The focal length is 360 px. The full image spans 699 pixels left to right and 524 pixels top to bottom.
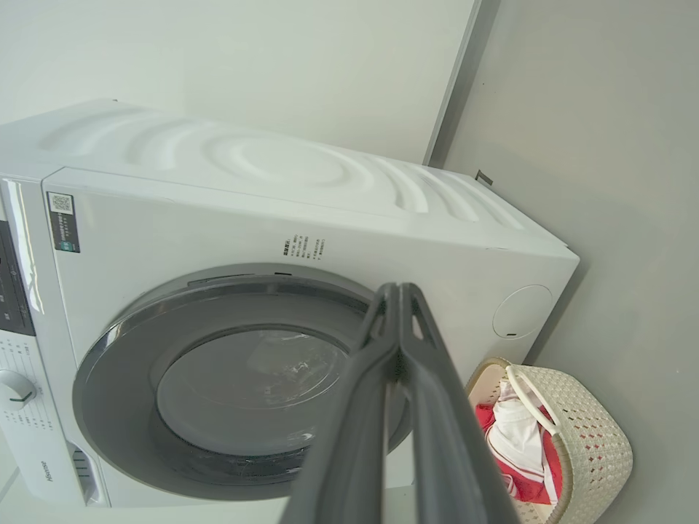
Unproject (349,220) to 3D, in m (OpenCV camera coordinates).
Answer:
(0.000, -0.055, 0.462)

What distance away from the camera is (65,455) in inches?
21.78

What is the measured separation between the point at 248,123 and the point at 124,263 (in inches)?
25.60

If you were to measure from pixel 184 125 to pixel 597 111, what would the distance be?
2.464 ft

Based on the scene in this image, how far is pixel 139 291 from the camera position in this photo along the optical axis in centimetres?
45.1

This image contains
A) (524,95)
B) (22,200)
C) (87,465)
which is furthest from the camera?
(524,95)

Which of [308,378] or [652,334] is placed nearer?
[652,334]

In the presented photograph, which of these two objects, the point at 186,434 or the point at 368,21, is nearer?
the point at 186,434

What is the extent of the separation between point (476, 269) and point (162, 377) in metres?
0.458

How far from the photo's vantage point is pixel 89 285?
17.04 inches

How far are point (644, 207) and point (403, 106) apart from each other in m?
0.652

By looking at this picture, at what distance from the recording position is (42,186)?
38.2 centimetres

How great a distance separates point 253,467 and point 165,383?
253 millimetres

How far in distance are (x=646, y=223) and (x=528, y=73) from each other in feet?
1.857

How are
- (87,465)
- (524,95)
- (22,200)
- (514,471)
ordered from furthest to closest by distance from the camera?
(524,95) > (87,465) > (514,471) > (22,200)

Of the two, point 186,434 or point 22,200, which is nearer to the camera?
point 22,200

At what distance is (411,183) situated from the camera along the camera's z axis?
0.716 meters

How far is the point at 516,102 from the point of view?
0.915 m

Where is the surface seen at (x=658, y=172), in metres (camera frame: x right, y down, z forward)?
(0.452, -0.134, 0.484)

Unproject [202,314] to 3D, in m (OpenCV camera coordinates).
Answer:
(-0.172, 0.061, 0.434)

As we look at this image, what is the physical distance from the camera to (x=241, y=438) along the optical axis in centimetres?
64.2

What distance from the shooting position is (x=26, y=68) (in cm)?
88.4

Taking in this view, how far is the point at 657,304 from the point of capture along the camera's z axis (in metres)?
0.440
